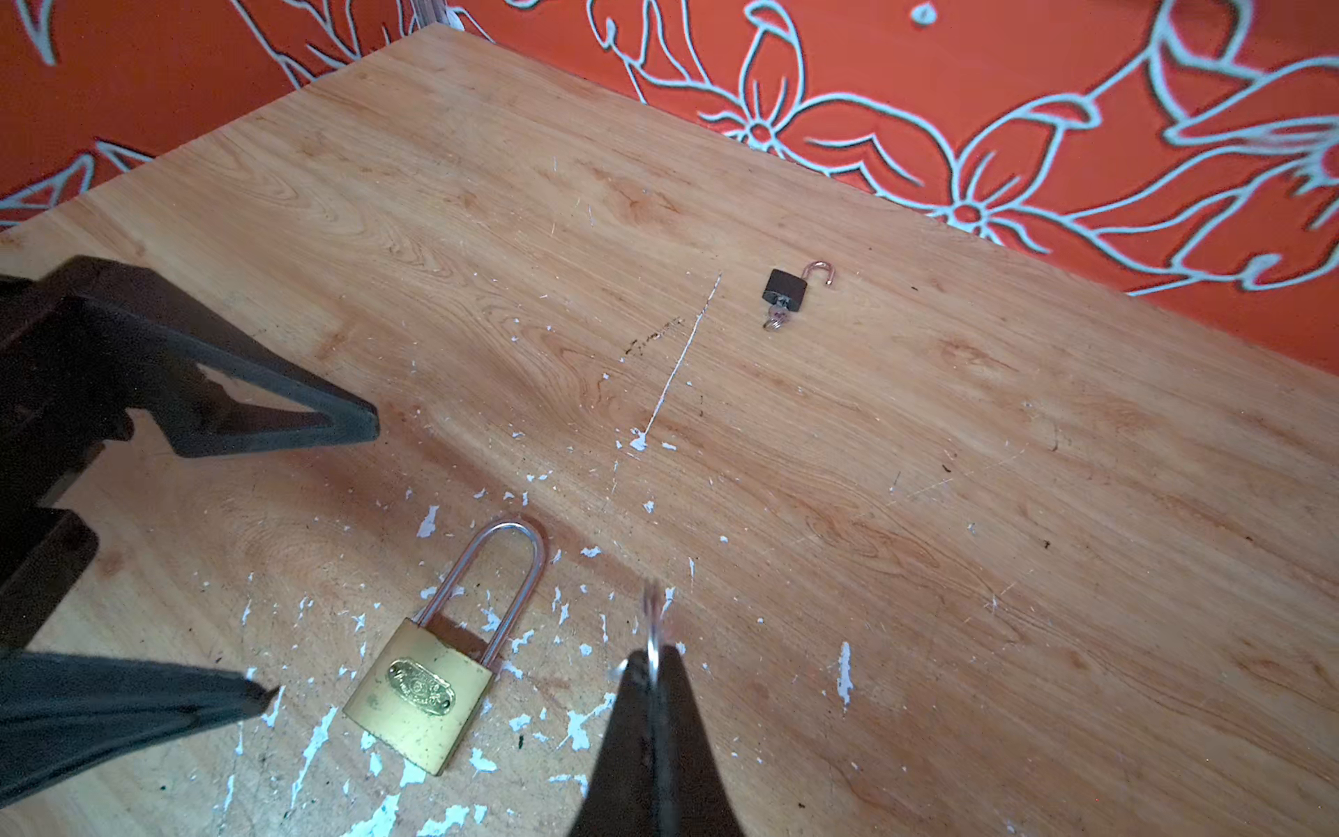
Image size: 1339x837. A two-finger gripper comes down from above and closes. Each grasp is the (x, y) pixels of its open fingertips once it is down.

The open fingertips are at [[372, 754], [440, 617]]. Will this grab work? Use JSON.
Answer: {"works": true}

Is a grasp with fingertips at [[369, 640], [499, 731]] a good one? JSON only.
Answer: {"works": true}

